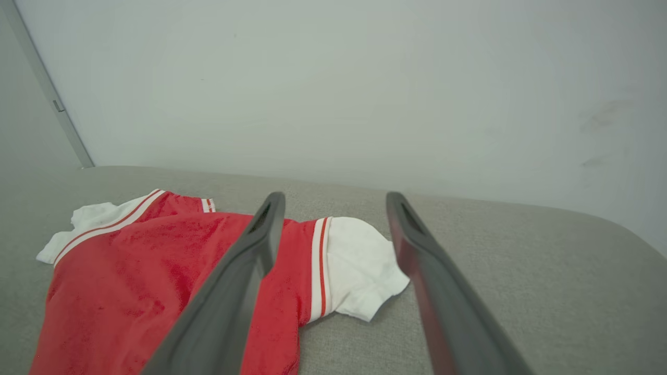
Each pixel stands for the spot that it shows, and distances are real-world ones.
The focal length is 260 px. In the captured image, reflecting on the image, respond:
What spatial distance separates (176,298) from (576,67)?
68.5 centimetres

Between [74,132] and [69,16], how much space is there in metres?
0.364

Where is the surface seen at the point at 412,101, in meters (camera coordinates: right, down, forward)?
(0.166, -0.171, 0.516)

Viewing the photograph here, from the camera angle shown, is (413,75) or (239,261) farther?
(413,75)

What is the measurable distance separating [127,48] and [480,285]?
865 mm

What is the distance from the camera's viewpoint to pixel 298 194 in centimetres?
42.4

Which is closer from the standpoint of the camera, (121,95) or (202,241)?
(202,241)

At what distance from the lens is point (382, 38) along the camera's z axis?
1.554 feet

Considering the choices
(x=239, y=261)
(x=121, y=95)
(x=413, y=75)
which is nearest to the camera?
(x=239, y=261)

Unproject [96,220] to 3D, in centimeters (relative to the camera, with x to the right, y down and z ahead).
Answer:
(-32.1, 4.8, 33.3)

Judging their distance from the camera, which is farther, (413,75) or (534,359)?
(413,75)

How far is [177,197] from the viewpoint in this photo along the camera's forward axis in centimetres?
36.9

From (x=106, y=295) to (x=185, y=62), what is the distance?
0.546 m

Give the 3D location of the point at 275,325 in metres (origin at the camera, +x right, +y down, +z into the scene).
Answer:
(-0.046, 0.115, 0.205)

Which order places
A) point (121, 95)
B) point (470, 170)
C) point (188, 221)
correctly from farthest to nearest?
point (121, 95) > point (470, 170) > point (188, 221)

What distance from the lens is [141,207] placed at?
13.72 inches

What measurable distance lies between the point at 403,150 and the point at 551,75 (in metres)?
0.294

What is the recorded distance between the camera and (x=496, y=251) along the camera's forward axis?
29.7 cm

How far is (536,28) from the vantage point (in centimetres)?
41.3

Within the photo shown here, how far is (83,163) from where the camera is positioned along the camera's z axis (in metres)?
0.822

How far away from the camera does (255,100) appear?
23.24 inches

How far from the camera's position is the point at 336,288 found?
0.237m

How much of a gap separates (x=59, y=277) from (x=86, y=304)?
6.2cm
